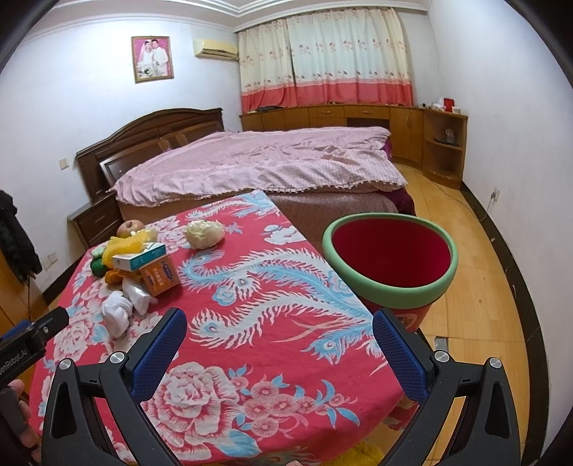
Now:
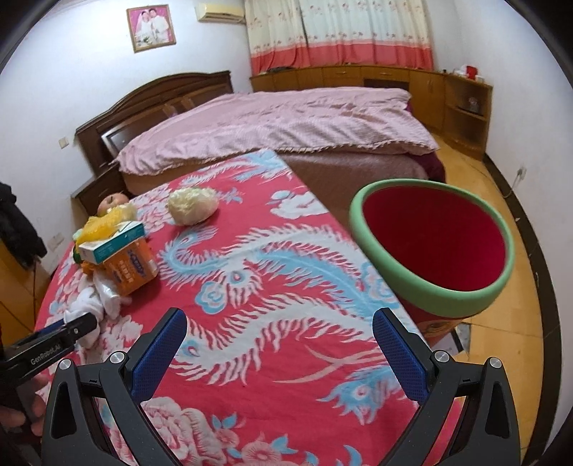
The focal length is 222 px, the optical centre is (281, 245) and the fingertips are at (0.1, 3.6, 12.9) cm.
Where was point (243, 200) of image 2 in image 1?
[243, 232]
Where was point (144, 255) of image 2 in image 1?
[173, 266]
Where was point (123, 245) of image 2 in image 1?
[152, 258]
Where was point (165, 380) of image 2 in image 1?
[191, 351]
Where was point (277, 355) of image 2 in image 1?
[273, 326]
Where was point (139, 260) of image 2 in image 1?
[170, 269]
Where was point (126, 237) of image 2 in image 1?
[153, 253]
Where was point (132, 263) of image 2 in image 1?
[164, 271]
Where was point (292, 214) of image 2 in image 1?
[280, 241]
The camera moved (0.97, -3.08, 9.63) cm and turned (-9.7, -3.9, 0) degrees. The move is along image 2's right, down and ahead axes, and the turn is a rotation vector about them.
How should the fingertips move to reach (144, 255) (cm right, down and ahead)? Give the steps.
Same point in image 1: (173, 266)
Lens distortion: too large to triangulate
Depth by eye ~ 19.5 cm
Right of the camera ~ -13.9 cm
Down from the camera ~ 1.0 cm
From the fingertips = (right, down, depth) - fingertips = (-13.9, 1.0, 19.5) - (0.1, 3.6, 12.9) = (-14.0, -2.6, 6.6) cm
If I closed now, would that point be between the fingertips? no
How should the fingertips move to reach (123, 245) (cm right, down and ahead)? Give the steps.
Same point in image 1: (152, 258)
Lens distortion: too large to triangulate
Depth by eye ~ 22.1 cm
Right of the camera ~ -19.4 cm
Down from the camera ~ -0.1 cm
From the fingertips = (right, down, depth) - fingertips = (-19.4, -0.1, 22.1) - (0.1, 3.6, 12.9) = (-19.5, -3.7, 9.2) cm
If I closed now, would that point be between the fingertips? no
